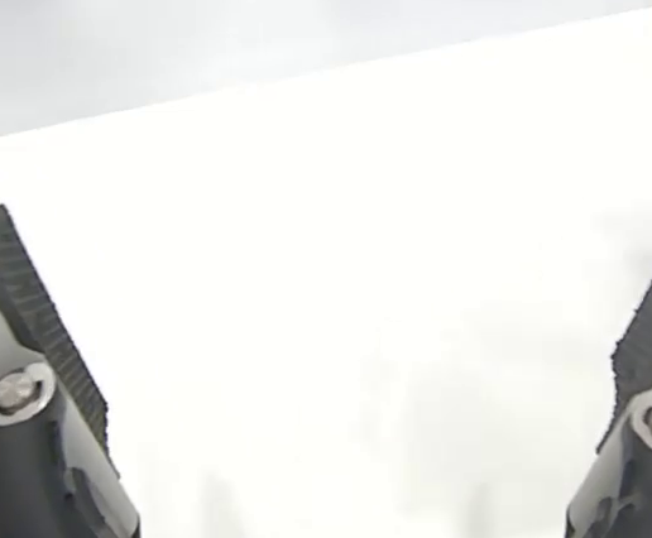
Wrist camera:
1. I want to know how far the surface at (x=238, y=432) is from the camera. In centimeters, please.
approximately 29.0 cm
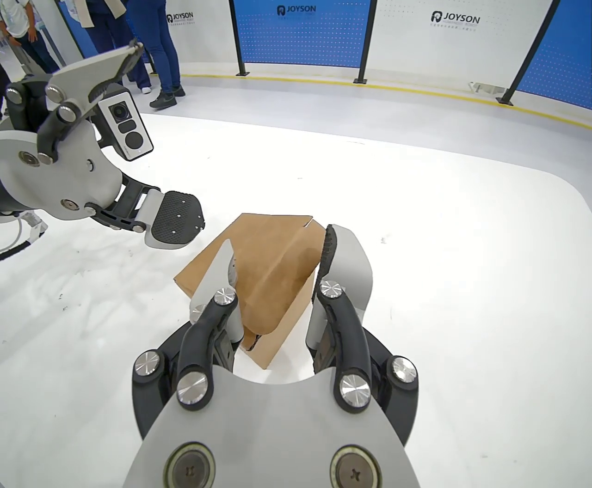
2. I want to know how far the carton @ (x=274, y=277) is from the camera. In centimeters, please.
approximately 12.5 cm
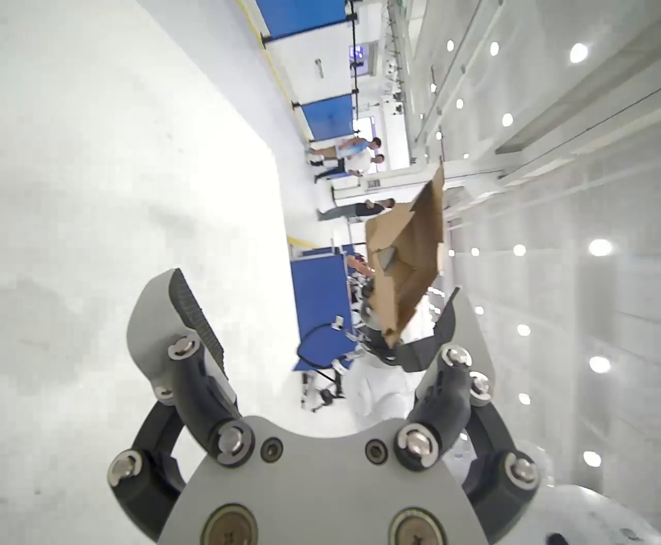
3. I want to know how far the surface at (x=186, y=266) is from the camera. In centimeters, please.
approximately 30.0 cm
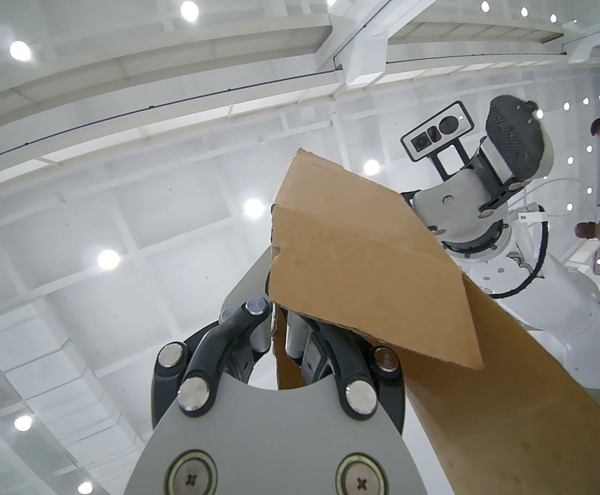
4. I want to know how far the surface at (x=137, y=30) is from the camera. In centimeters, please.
approximately 254.1 cm
